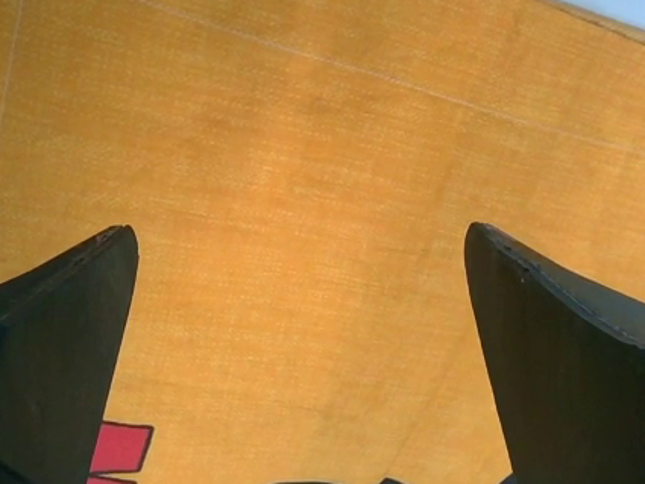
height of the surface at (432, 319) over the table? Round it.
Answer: 0 in
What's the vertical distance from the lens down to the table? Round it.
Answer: 8 in
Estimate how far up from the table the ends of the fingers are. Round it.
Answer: 3 in
